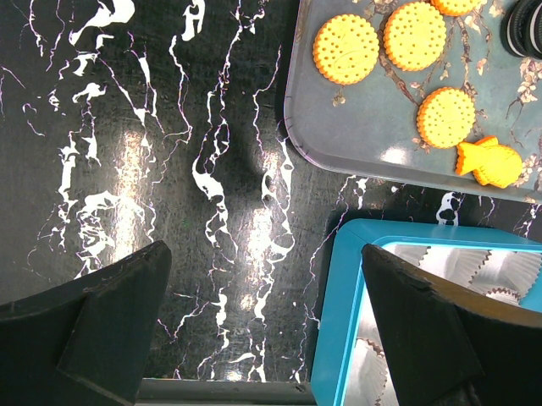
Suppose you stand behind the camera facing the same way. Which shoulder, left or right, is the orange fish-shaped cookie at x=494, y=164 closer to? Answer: right
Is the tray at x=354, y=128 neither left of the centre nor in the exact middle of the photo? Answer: yes
